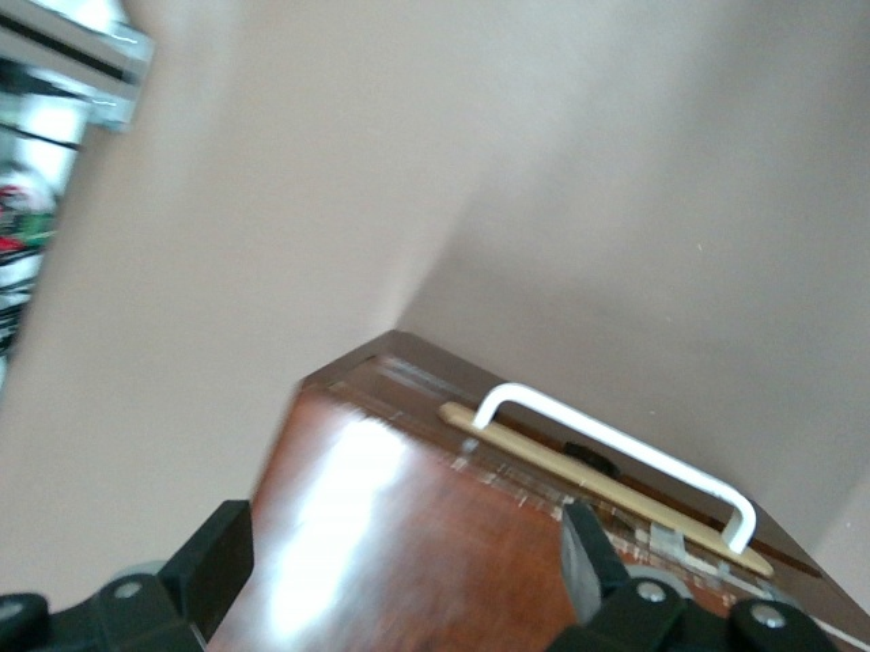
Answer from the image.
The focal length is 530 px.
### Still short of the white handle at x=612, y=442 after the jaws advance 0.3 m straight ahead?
no

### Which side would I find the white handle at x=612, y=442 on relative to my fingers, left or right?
right

